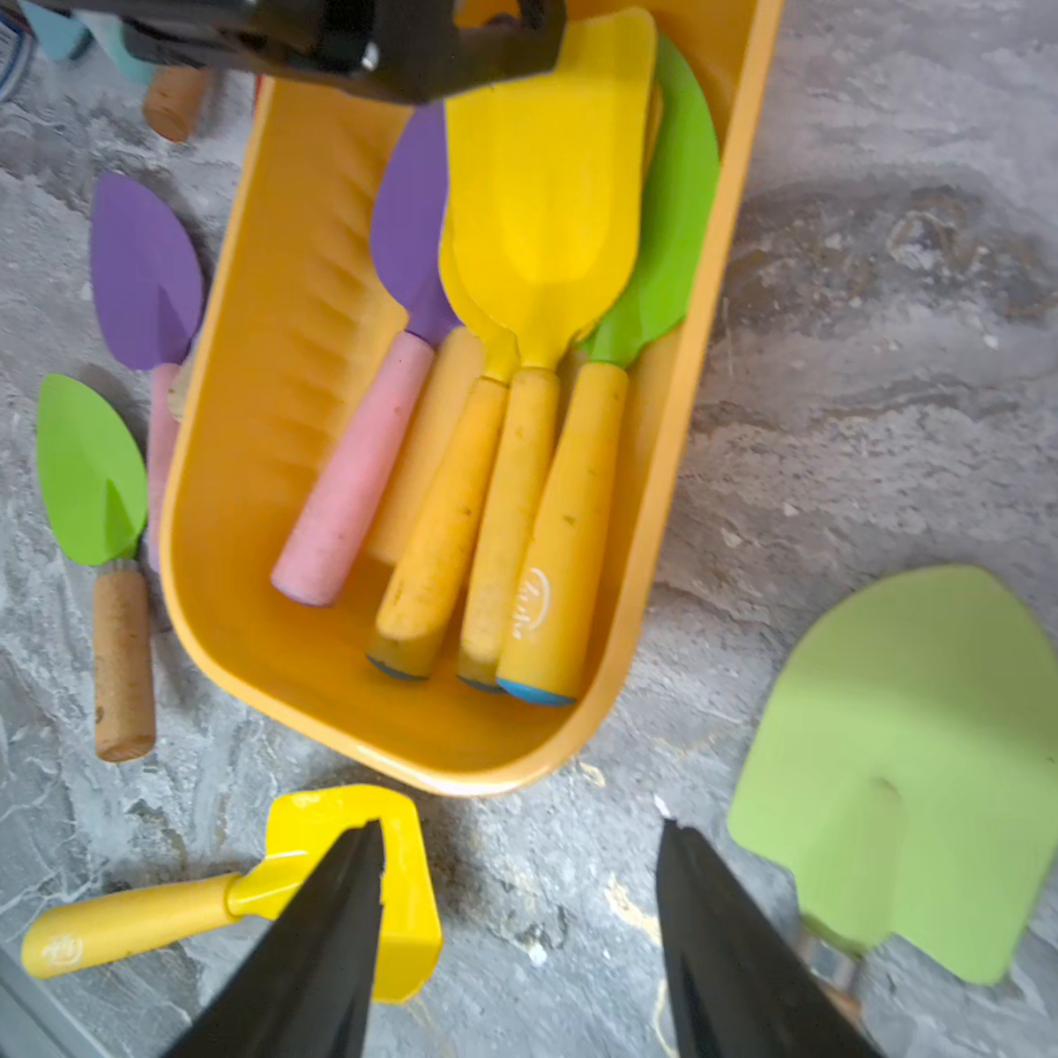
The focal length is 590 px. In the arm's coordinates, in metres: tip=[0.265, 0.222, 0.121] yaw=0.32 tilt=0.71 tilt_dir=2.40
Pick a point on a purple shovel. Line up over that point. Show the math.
Purple shovel: at (331, 526)
Spot straight below the gripper: (658, 733)
Gap right in the picture ≈ -0.109 m
Gap up in the picture ≈ 0.067 m
Picture right, in the arm's axes = (cos(yaw), sin(yaw)) = (cos(0.32), sin(0.32)) = (0.949, 0.315)
Picture up, in the arm's axes = (-sin(yaw), cos(yaw)) = (-0.315, 0.949)
Move = gap right × picture right + gap up × picture up = -0.109 × (0.949, 0.315) + 0.067 × (-0.315, 0.949) = (-0.125, 0.029) m
Target = tip + move = (0.265, 0.222) + (-0.125, 0.029) = (0.140, 0.251) m
Length of the move = √((-0.125)² + 0.029²) = 0.128 m
Lined up before the move (within 0.02 m)? 0.128 ≥ 0.02, so no
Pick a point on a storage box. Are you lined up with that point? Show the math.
Storage box: at (302, 317)
Spot straight below the gripper: (658, 733)
Gap right in the picture ≈ -0.120 m
Gap up in the picture ≈ 0.140 m
Picture right, in the arm's axes = (cos(yaw), sin(yaw)) = (cos(0.32), sin(0.32)) = (0.949, 0.315)
Picture up, in the arm's axes = (-sin(yaw), cos(yaw)) = (-0.315, 0.949)
Move = gap right × picture right + gap up × picture up = -0.120 × (0.949, 0.315) + 0.140 × (-0.315, 0.949) = (-0.158, 0.095) m
Target = tip + move = (0.265, 0.222) + (-0.158, 0.095) = (0.107, 0.317) m
Length of the move = √((-0.158)² + 0.095²) = 0.184 m
Lined up (within 0.02 m)? 0.184 ≥ 0.02, so no
